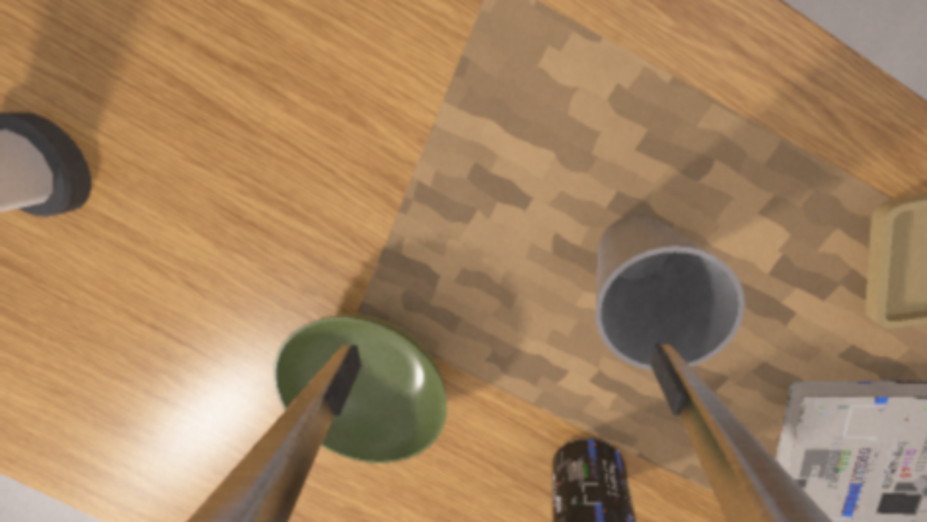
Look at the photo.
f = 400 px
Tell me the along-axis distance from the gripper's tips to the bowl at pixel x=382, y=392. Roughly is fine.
19 cm

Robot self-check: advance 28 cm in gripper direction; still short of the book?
No

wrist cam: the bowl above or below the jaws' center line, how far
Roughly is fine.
21 cm down

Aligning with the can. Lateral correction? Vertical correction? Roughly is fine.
8 cm right, then 24 cm down

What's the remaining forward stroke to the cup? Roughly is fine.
14 cm

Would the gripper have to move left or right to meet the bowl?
Left

